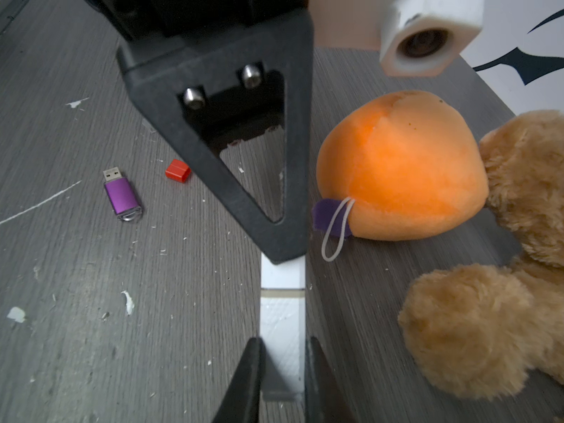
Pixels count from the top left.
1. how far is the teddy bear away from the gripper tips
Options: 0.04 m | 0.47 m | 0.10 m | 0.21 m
0.21 m
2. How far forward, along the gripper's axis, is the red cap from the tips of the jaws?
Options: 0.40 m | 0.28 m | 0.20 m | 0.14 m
0.14 m
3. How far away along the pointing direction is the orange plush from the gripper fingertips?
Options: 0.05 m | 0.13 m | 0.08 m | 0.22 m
0.08 m
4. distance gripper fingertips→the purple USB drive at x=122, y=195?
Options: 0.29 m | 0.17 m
0.17 m
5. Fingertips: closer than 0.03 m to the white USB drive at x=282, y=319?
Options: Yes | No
Yes
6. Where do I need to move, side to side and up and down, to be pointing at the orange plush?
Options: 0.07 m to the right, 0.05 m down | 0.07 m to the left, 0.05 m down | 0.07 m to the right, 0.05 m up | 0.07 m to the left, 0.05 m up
0.07 m to the right, 0.05 m up
